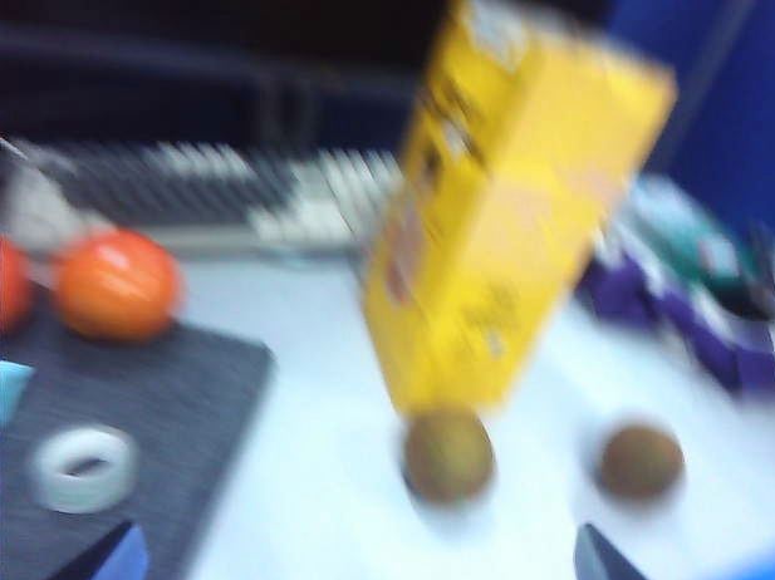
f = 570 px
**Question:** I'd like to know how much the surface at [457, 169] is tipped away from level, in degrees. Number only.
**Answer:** 85

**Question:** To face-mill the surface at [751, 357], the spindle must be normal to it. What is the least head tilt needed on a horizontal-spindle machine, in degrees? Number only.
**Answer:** 31

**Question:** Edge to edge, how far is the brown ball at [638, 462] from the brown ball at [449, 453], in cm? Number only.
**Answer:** 9.6

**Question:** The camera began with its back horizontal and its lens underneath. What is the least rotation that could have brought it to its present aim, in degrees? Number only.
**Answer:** 56

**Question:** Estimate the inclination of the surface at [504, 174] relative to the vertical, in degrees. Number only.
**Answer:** 0

